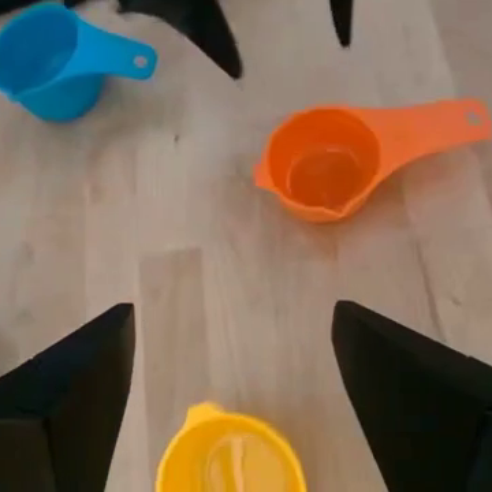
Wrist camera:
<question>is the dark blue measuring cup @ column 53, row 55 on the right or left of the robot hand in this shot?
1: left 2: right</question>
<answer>1</answer>
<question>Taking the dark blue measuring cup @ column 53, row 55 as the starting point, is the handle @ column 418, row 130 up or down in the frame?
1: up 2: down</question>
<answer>2</answer>
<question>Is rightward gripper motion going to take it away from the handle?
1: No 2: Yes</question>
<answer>1</answer>
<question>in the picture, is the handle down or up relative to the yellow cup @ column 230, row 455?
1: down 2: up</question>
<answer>2</answer>
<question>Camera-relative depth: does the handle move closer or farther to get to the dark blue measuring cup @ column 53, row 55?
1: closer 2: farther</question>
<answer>2</answer>
